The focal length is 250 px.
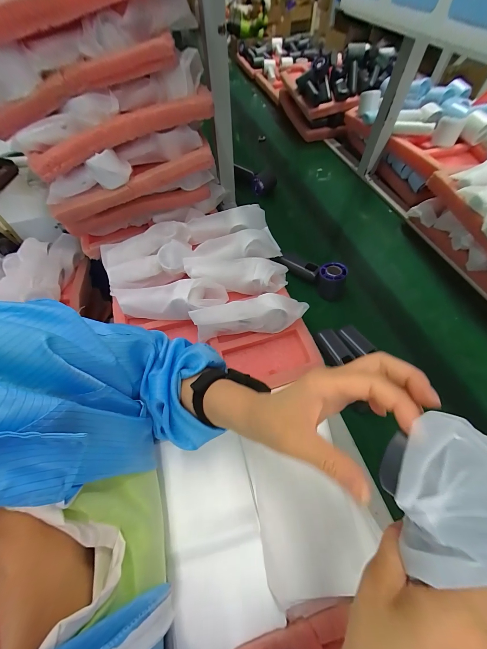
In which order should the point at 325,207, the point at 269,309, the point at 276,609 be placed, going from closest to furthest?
the point at 276,609 → the point at 269,309 → the point at 325,207

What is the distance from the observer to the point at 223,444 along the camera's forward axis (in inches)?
13.99

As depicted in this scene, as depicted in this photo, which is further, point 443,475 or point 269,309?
point 269,309

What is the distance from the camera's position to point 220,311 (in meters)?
0.406

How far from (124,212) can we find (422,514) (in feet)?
2.145

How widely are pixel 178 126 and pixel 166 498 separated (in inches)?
23.06

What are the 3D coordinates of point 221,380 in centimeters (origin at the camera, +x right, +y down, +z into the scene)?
(-2.6, 6.6, 28.9)

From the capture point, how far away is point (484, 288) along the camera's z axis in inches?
20.35

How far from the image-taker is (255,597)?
273 mm

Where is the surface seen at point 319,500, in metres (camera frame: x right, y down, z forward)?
(0.095, 0.220, 0.309)

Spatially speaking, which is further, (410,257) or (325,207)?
(325,207)

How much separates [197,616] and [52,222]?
32.66 inches

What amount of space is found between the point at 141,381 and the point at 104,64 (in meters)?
0.455

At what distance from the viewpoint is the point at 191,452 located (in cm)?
35.1

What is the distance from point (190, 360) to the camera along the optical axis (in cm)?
30.7

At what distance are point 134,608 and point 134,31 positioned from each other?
2.116 ft

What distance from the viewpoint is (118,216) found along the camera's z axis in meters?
0.553

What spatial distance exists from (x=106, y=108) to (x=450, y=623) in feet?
2.208

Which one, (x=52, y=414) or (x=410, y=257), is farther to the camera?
(x=410, y=257)

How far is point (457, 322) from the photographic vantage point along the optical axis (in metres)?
0.591

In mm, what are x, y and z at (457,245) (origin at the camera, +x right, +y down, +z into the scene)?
(475, -176, 549)

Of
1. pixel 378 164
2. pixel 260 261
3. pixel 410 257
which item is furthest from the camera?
pixel 378 164

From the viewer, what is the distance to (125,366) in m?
0.273
